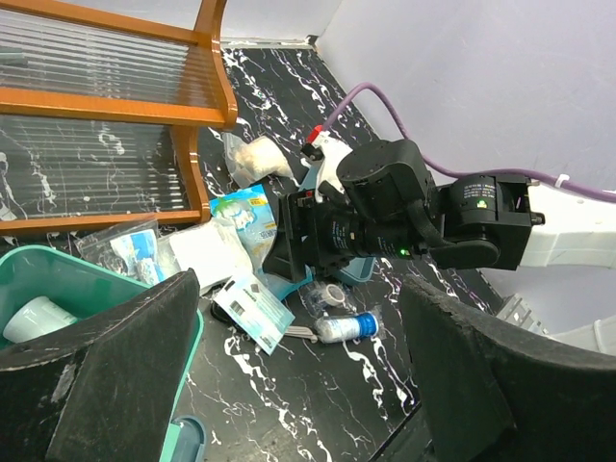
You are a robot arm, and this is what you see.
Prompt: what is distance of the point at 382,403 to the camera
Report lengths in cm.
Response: 50.6 cm

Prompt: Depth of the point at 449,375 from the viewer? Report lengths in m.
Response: 0.099 m

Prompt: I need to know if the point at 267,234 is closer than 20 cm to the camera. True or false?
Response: false

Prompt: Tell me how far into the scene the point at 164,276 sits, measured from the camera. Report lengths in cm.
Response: 43.5 cm

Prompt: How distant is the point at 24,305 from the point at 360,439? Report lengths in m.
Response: 0.396 m

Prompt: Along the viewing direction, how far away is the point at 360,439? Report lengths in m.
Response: 0.465 m

